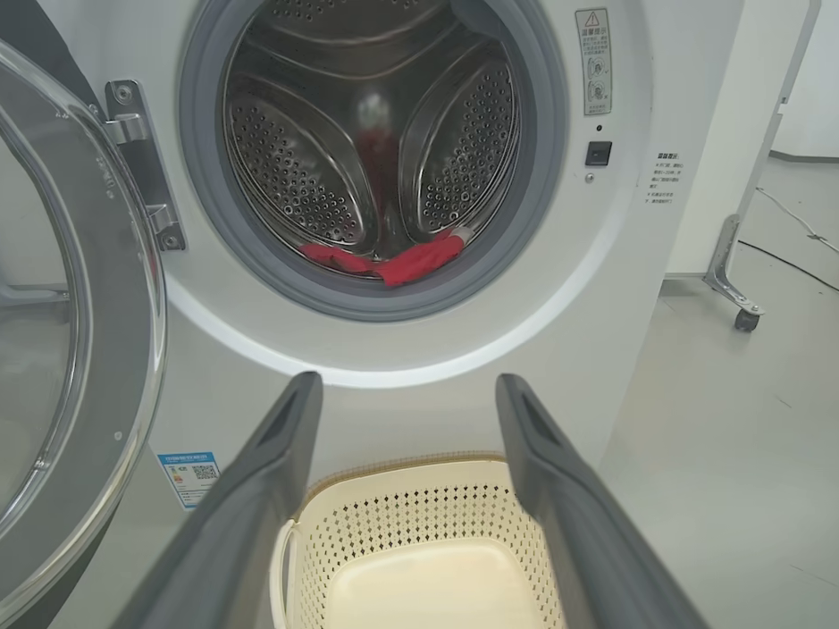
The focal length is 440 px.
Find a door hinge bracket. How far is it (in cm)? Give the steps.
Pixel: (129, 130)
Endpoints: (115, 81), (164, 250)
Size in the image = √((164 - 115)² + (250 - 81)²) = 176 px
Real size ≈ 13.5 cm
Distance from the camera = focal length × real size / size in the image = 440 × 13.5 / 176 = 33.8 cm
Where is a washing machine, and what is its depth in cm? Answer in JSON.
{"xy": [205, 197], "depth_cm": 36.7}
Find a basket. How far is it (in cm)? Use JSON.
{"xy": [411, 559], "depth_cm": 50.9}
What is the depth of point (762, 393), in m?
0.794
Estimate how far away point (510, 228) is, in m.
0.405
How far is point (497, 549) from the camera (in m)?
0.511
